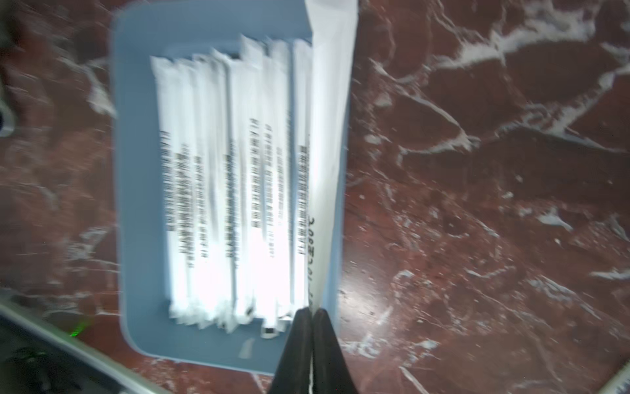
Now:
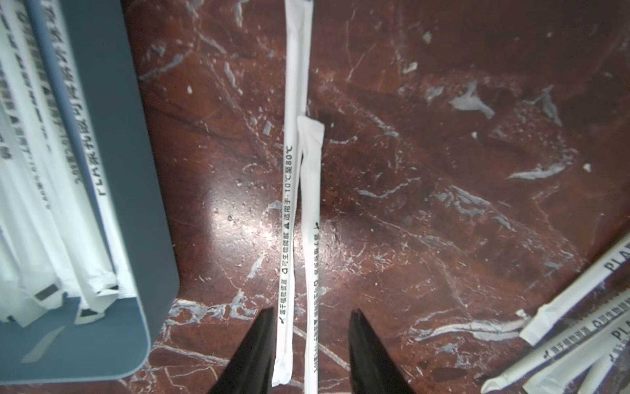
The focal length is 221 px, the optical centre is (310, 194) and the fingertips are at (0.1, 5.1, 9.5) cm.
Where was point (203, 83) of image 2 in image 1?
[370, 194]
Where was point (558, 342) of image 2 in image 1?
out of view
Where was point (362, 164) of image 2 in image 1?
[470, 252]
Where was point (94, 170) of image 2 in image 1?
[302, 238]
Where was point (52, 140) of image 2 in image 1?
[284, 220]
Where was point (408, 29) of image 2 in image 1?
[505, 173]
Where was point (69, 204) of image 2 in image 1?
[282, 257]
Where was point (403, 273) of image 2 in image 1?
[501, 340]
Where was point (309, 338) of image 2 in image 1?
[418, 384]
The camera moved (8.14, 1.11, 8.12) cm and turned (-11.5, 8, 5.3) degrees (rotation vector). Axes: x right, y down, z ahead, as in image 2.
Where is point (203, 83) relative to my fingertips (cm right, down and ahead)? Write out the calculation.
In image 1: (370, 194)
Lens distortion: small
Without the rotation = (370, 194) rotated by (11.5, -8, -5.3) degrees = (336, 145)
Shift in x = 336 - 203 = 133 px
Pixels from centre = 336 - 310 = 26 px
Depth = (focal length * move right - pixels from centre * move ahead) / shift = (221 * 8.14 - 26 * 8.12) / 133 = (1798.94 - 211.12) / 133 = 1587.82 / 133 = 11.9 cm
Right of the camera: about -5.8 cm
Down from the camera: about -5.6 cm
Offset = (right, down, depth) - fingertips = (-5.8, -5.6, 11.9) - (0.1, 5.1, 9.5) = (-5.9, -10.7, 2.4) cm
Between the fingers? no
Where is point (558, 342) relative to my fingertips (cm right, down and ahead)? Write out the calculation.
In image 1: out of view, so can't triangulate
Depth: about 16.1 cm
Right of the camera: about 18.1 cm
Down from the camera: about 10.2 cm
Offset = (right, down, depth) - fingertips = (18.1, 10.2, 16.1) - (0.1, 5.1, 9.5) = (18.0, 5.1, 6.6) cm
Between the fingers? no
